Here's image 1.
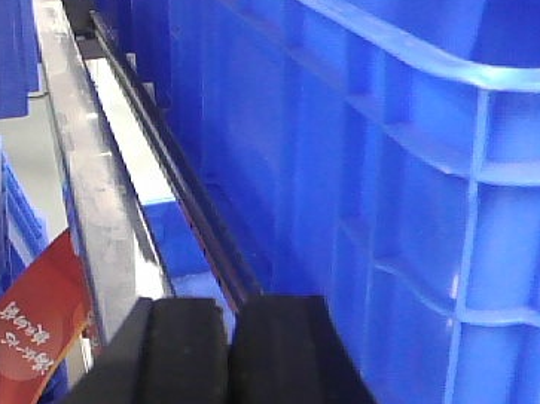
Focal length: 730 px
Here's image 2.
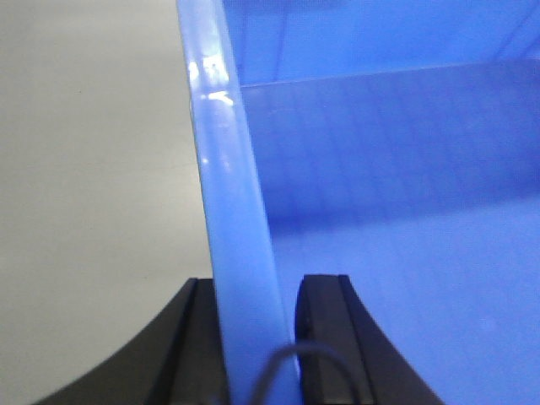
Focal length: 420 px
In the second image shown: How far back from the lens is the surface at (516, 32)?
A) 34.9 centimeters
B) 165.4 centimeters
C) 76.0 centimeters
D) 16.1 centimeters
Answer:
A)
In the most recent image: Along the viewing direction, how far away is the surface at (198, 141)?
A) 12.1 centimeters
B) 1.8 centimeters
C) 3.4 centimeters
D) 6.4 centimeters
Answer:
A)
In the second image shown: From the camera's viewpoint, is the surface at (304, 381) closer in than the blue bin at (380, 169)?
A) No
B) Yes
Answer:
B)
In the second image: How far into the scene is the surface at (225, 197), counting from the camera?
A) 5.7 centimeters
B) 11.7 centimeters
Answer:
B)
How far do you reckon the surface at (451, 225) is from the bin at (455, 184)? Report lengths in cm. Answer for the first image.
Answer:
1.4 centimeters
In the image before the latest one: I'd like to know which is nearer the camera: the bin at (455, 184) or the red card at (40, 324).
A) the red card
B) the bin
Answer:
B)
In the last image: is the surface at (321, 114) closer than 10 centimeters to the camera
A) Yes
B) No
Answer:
B)
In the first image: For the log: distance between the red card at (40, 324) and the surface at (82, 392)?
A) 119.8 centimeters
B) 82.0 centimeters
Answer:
B)
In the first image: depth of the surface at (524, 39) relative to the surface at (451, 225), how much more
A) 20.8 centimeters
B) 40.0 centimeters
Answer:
B)
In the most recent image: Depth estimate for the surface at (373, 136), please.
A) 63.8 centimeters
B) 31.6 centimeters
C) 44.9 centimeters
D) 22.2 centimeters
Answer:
B)
